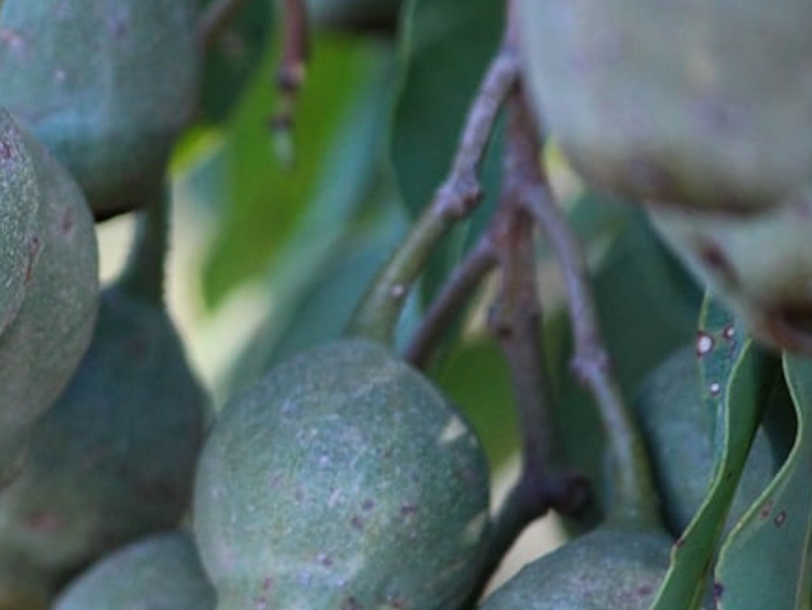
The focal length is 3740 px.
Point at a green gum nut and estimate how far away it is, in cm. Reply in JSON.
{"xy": [706, 17], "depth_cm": 27.3}
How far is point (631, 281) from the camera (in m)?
0.448
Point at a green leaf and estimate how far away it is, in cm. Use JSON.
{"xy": [678, 599], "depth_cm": 33.4}
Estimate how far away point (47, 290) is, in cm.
34.2
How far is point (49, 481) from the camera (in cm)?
39.5
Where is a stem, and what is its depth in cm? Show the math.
Position in the image: (586, 339)
Opposite edges: (515, 111), (646, 526)
Size in pixels = √((646 − 515)² + (526 − 111)²) = 435 px
Actual size ≈ 4.4 cm
Depth = focal length × actual size / size in pixels = 3740 × 4.4 / 435 = 37.8 cm
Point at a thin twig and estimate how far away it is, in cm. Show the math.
Position in the image: (444, 203)
Opposite edges: (369, 337), (515, 42)
Size in pixels = √((515 − 369)² + (337 − 42)²) = 329 px
Actual size ≈ 3.4 cm
Depth = focal length × actual size / size in pixels = 3740 × 3.4 / 329 = 38.7 cm
